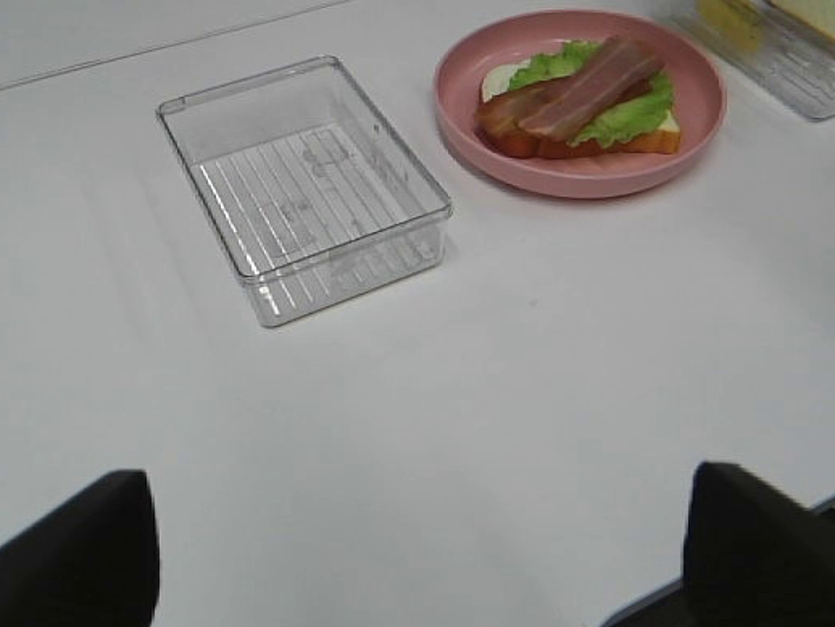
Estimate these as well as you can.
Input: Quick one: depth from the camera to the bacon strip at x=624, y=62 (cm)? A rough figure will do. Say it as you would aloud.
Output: Fifty-six centimetres
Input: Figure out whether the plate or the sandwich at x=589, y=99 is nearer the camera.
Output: The sandwich
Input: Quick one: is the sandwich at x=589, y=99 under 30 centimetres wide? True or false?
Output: True
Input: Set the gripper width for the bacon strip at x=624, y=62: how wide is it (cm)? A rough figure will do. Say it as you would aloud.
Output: Three centimetres
